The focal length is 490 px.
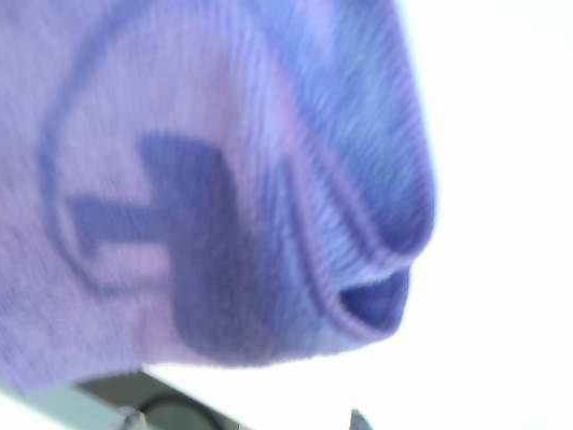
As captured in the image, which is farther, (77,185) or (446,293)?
(446,293)

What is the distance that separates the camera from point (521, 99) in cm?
11.7

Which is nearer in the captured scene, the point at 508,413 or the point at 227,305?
the point at 227,305

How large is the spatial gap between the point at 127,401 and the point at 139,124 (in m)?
0.141

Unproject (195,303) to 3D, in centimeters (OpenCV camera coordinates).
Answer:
(-2.6, 2.5, 13.8)

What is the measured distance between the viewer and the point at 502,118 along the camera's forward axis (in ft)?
0.394

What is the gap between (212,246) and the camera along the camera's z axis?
0.406 feet

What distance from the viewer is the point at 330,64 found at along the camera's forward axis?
0.108 meters

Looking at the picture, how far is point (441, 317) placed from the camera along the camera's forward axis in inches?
6.18

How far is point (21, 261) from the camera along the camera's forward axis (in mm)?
144

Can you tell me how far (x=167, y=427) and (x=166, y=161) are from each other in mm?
141

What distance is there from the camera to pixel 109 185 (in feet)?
0.409

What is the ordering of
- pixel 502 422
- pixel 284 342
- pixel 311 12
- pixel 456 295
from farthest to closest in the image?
pixel 502 422
pixel 456 295
pixel 284 342
pixel 311 12

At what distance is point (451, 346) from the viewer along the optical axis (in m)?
0.163

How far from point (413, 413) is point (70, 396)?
5.87 inches

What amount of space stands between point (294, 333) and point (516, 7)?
90mm

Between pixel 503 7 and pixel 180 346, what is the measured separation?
125 mm

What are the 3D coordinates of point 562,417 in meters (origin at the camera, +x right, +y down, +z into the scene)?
(0.098, 0.072, 0.172)

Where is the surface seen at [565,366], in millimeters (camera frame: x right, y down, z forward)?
(92, 50, 160)

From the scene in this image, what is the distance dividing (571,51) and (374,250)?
0.063 m

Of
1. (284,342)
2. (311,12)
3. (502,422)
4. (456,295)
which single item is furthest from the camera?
(502,422)

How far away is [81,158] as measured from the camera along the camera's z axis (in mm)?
122

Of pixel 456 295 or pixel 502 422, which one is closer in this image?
pixel 456 295
